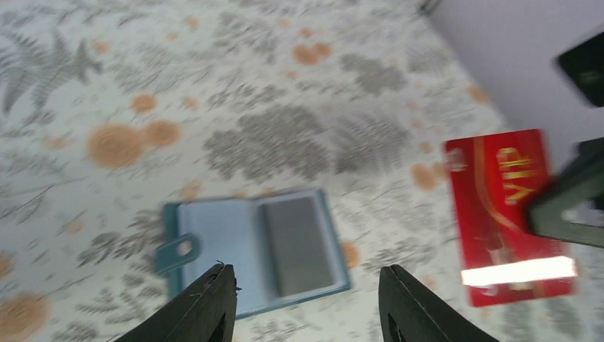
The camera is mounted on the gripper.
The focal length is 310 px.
Bucketing x into two bins where bin 0 is the left half, which does the red credit card at [518, 263] fall in, column 0 or column 1? Column 1.
For a narrow frame that holds only half the photo, right or left, which half should go in so the red credit card at [518, 263] is excluded? Left.
